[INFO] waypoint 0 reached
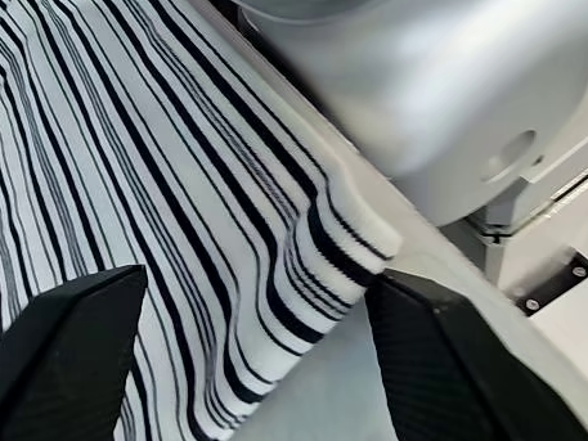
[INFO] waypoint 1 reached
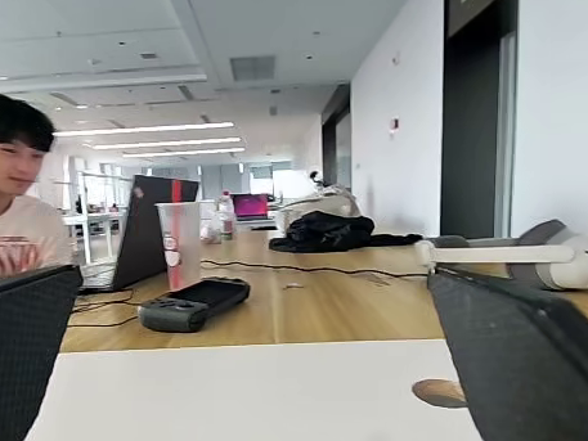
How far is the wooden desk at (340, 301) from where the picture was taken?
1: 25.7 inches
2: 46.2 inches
1
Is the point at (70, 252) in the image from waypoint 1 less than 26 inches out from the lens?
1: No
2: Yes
1
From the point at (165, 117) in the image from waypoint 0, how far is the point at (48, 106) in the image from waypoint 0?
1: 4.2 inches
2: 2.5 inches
1
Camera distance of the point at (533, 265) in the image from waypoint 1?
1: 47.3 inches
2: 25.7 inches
2
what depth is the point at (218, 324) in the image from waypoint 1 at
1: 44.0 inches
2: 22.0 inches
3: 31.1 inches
2
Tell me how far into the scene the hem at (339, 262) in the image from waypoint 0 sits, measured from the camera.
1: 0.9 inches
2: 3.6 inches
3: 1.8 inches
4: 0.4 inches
2
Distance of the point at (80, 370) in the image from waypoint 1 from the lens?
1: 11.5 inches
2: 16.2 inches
2
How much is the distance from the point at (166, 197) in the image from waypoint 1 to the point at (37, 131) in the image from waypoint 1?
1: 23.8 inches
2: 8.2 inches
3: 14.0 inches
3
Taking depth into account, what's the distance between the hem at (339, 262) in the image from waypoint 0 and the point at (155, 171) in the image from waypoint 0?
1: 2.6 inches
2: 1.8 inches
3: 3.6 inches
3
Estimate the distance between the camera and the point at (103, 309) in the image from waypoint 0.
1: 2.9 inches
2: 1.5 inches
1
